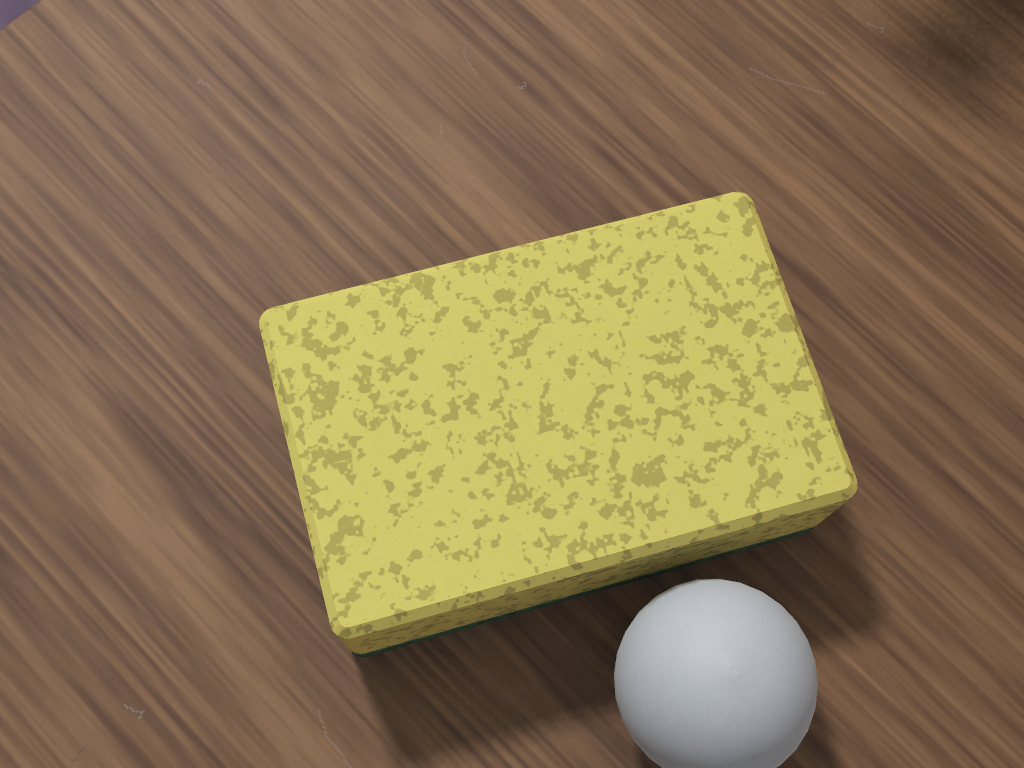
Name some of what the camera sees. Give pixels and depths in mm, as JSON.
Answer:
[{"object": "ball", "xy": [715, 678], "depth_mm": 252}]

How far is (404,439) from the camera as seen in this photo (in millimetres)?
269

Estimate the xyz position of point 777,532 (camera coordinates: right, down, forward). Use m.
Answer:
(0.060, 0.033, 0.288)

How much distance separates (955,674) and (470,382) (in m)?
0.13

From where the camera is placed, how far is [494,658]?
294mm

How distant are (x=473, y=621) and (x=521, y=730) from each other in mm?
28

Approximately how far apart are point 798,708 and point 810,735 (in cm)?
3.8

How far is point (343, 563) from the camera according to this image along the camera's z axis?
261 mm

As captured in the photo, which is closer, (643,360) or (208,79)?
(643,360)

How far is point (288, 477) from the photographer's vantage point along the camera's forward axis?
30.6 cm

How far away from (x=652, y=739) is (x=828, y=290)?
0.415 ft

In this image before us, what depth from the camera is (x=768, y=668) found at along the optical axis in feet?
0.83

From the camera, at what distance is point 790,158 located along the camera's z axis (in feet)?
1.10

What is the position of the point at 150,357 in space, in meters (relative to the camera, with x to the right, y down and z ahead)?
(-0.089, -0.007, 0.315)

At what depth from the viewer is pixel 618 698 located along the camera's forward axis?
0.27m

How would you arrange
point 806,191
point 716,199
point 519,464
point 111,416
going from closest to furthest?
1. point 519,464
2. point 716,199
3. point 111,416
4. point 806,191

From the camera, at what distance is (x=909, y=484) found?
30.9 centimetres

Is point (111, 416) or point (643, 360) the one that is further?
point (111, 416)
